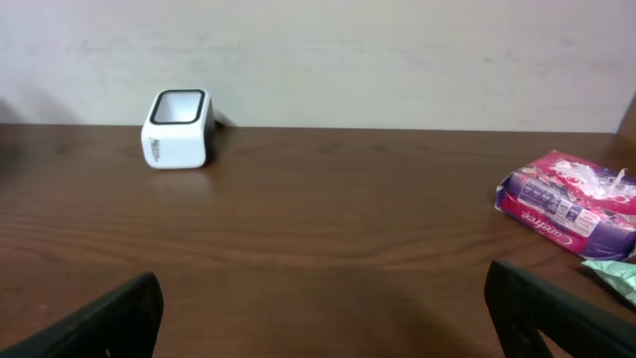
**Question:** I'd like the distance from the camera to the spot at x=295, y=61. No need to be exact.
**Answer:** It's roughly 55 cm from the lens.

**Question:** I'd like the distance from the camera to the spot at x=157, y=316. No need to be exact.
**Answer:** It's roughly 9 cm from the lens.

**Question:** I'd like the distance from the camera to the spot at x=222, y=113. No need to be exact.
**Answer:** It's roughly 60 cm from the lens.

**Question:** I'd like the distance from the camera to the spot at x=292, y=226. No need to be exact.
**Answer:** It's roughly 37 cm from the lens.

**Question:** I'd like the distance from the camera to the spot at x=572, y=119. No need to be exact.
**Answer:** It's roughly 59 cm from the lens.

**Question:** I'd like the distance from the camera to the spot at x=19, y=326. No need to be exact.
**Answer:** It's roughly 26 cm from the lens.

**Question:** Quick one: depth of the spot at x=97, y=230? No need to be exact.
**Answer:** It's roughly 37 cm from the lens.

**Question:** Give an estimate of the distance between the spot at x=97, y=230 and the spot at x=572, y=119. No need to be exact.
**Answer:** ~78 cm

